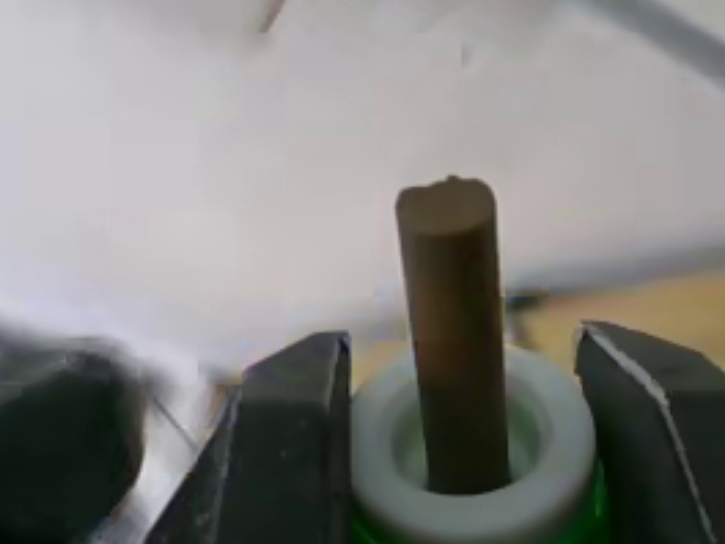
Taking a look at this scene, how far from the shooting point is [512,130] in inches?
11.41

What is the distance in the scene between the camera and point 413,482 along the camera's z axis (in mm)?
90

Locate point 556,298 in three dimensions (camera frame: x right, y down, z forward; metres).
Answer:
(0.068, 0.009, 0.375)

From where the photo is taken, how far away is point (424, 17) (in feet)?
0.80

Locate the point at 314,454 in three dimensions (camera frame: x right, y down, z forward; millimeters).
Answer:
(-3, 13, 76)

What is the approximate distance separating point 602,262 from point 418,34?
138 mm

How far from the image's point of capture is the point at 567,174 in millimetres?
308

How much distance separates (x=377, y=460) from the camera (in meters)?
0.09

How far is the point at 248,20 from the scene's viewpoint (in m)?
0.20

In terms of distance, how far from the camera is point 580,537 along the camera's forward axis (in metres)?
0.08

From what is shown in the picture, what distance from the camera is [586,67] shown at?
0.800 ft

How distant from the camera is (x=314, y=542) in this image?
0.222 ft

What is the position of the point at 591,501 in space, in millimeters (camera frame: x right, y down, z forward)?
(18, 18, 84)
